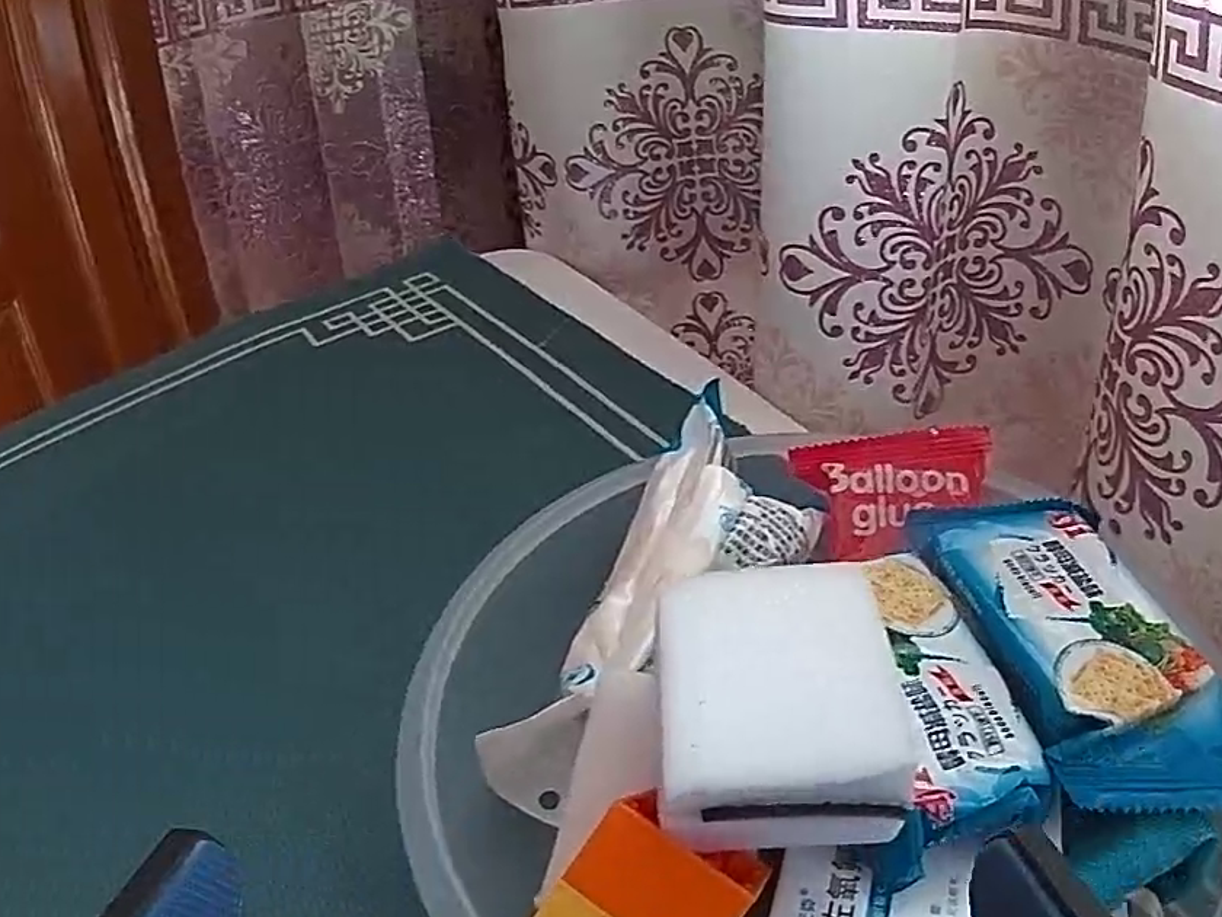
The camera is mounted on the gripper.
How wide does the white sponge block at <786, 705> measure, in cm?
4.4 cm
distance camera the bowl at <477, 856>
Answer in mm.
195 mm
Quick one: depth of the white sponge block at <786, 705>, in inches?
6.1 in
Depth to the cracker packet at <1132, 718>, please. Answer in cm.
16.5 cm
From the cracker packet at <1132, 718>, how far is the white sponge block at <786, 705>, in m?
0.081 m
